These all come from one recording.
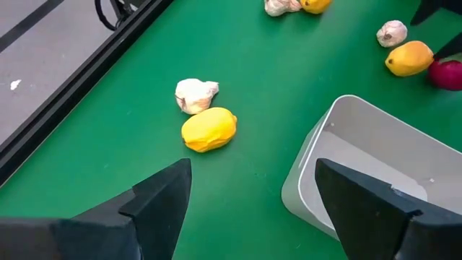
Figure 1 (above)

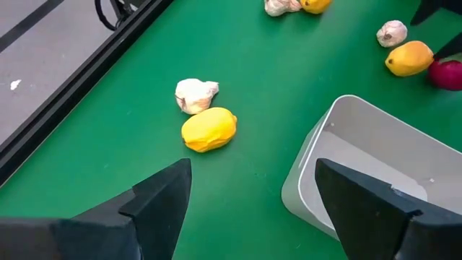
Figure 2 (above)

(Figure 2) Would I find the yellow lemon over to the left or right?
right
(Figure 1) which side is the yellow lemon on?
right
